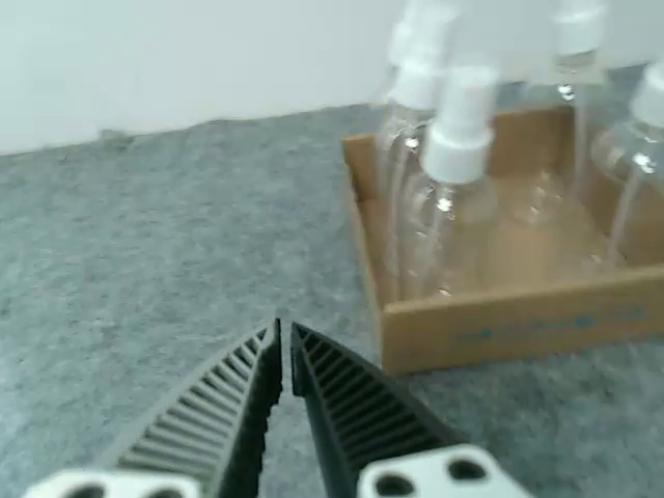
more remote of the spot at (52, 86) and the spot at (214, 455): spot at (52, 86)
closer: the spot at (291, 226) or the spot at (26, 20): spot at (291, 226)
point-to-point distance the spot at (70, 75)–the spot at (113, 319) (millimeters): 231
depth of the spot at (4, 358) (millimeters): 253
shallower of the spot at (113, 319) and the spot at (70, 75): spot at (113, 319)
